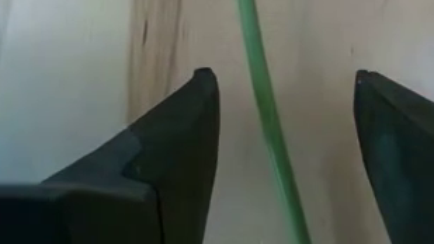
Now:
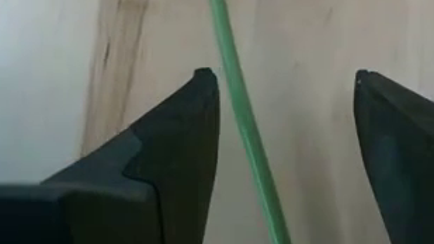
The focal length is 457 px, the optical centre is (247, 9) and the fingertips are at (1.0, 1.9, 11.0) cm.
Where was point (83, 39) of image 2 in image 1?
[118, 17]
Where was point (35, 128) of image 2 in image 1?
[76, 110]
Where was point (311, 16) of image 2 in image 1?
out of view
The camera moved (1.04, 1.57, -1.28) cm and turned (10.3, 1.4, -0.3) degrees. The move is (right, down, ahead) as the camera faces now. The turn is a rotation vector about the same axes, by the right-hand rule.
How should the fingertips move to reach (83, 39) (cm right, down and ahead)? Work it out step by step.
In image 1: (118, 17)
Lens distortion: small
Corrected for the turn = (118, 17) rotated by (-10.3, -1.4, 0.3) degrees = (103, 100)
Disparity in y = 100 - 39 = 61 px
Pixels from centre = 100 - 9 = 91 px
Depth = (focal length * move down - pixels from centre * move ahead) / disparity = (457 * 1.57 - 91 * (-1.28)) / 61 = (717.49 - (-116.48)) / 61 = 833.97 / 61 = 13.7 cm
Right of the camera = (x - centre x) * depth / focal length = (83 - 247) * 13.7 / 457 = -4.9 cm
Down from the camera = (y - centre y) * depth / focal length = (39 - 9) * 13.7 / 457 = 0.9 cm
From the fingertips = (right, down, depth) - fingertips = (-4.9, 0.9, 13.7) - (1.0, 1.9, 11.0) = (-5.9, -1.0, 2.7) cm
Would the fingertips close on that exact spot? no
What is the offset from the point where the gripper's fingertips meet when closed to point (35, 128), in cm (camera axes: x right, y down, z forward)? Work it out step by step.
In image 1: (76, 110)
Lens distortion: small
Corrected for the turn = (76, 110) rotated by (-10.3, -1.4, 0.3) degrees = (52, 201)
Disparity in y = 201 - 128 = 73 px
Pixels from centre = 201 - 9 = 192 px
Depth = (focal length * move down - pixels from centre * move ahead) / disparity = (457 * 1.57 - 192 * (-1.28)) / 73 = (717.49 - (-245.76)) / 73 = 963.25 / 73 = 13.2 cm
Right of the camera = (x - centre x) * depth / focal length = (35 - 247) * 13.2 / 457 = -6.1 cm
Down from the camera = (y - centre y) * depth / focal length = (128 - 9) * 13.2 / 457 = 3.4 cm
From the fingertips = (right, down, depth) - fingertips = (-6.1, 3.4, 13.2) - (1.0, 1.9, 11.0) = (-7.1, 1.5, 2.2) cm
Would the fingertips close on that exact spot? no
